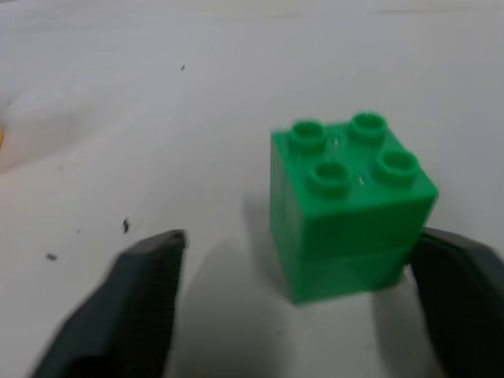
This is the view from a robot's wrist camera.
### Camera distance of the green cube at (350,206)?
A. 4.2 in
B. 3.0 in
B. 3.0 in

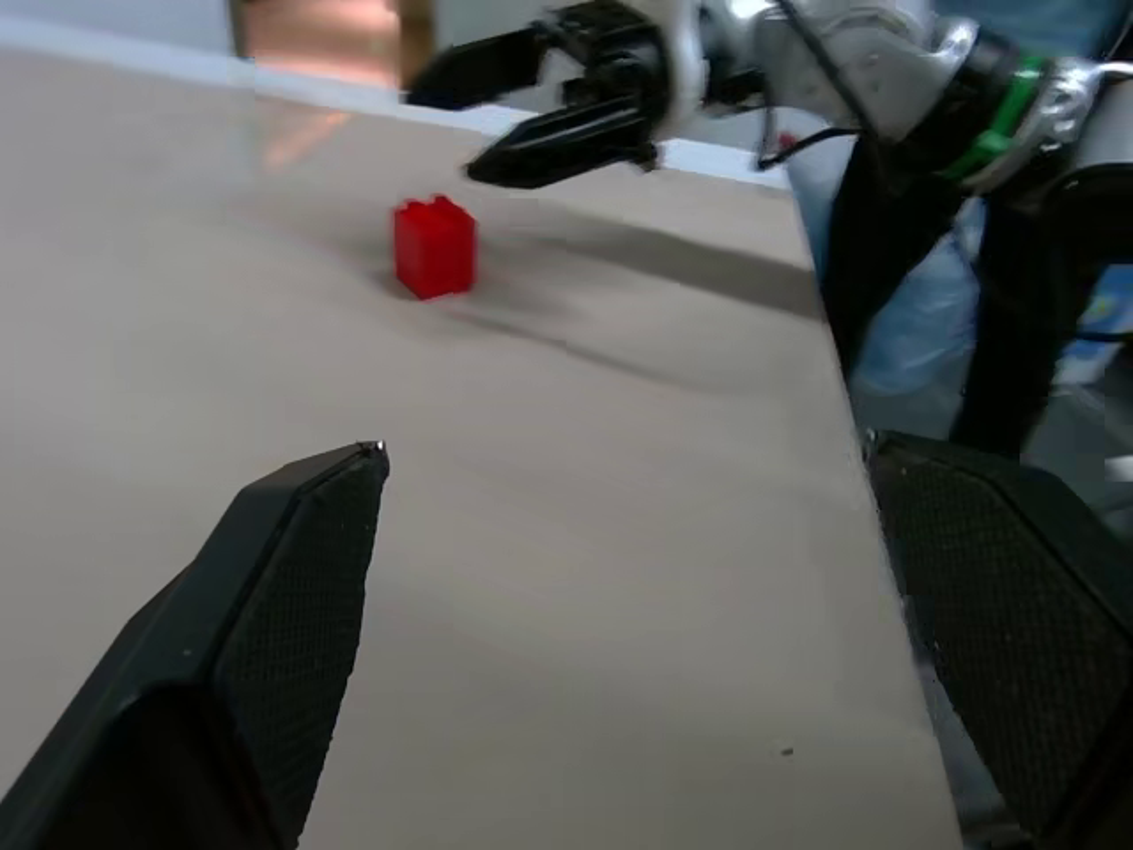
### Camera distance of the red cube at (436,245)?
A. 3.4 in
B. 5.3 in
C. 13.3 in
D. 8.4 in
C. 13.3 in

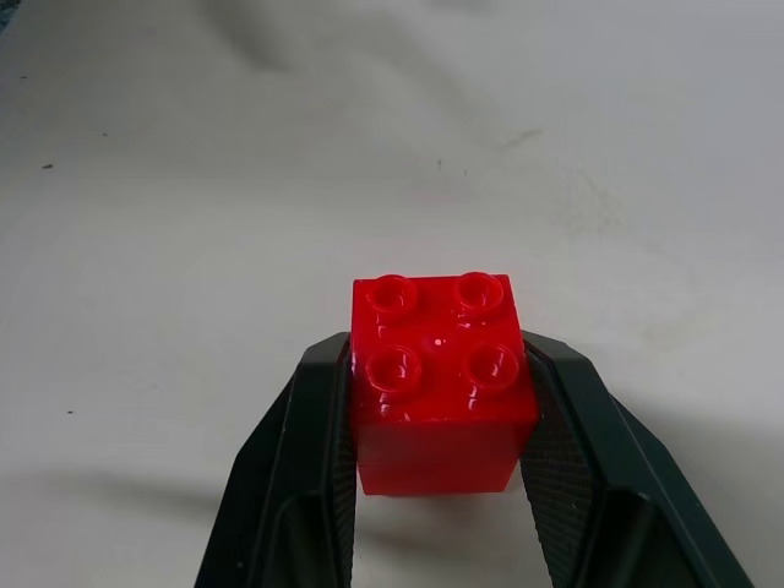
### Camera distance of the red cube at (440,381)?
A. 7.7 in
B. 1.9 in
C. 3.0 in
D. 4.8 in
C. 3.0 in

